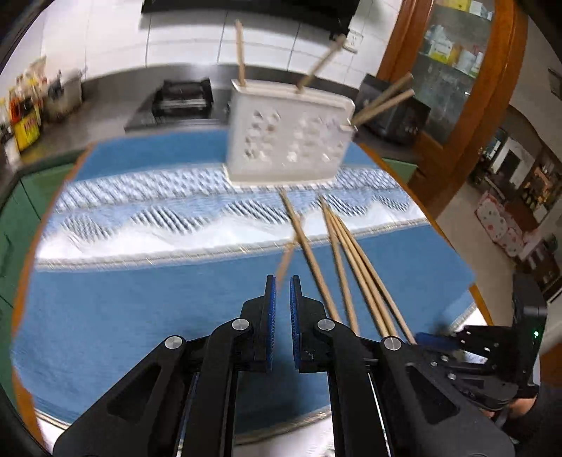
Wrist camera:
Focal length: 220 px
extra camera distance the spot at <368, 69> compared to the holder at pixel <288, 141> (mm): 620
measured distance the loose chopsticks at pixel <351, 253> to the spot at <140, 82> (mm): 1025
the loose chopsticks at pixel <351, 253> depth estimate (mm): 265
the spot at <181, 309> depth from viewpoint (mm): 178
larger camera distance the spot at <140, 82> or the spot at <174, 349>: spot at <140, 82>
